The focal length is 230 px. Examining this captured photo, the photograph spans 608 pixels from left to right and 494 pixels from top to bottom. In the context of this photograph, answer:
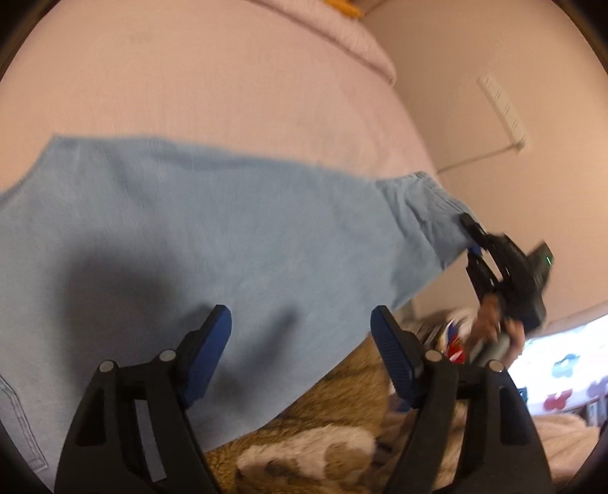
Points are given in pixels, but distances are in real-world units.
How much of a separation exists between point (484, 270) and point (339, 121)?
29.9cm

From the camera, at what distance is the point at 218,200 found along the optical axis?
145 millimetres

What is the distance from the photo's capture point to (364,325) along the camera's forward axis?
0.20 meters

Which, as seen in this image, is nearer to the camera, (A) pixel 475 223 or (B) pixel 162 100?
(B) pixel 162 100

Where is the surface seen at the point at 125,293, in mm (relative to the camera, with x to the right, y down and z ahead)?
(-93, 23, 95)

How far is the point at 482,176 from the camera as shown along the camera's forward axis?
0.82 metres

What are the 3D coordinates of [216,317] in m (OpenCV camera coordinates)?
(-0.039, 0.031, 0.096)

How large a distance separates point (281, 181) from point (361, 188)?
11.7 cm

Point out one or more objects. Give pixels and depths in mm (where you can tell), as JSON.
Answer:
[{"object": "pink bed sheet", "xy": [228, 83], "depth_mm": 188}, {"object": "light blue pants", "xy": [197, 228], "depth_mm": 132}, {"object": "furry brown blanket", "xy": [342, 410]}]

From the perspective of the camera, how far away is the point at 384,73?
2.117 ft

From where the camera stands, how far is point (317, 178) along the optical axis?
8.45 inches

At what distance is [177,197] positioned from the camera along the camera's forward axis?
126 mm

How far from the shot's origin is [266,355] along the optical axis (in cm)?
13.9

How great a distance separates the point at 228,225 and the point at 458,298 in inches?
48.93

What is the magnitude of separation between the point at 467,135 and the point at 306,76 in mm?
973

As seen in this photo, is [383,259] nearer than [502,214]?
Yes

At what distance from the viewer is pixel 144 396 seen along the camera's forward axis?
0.180ft
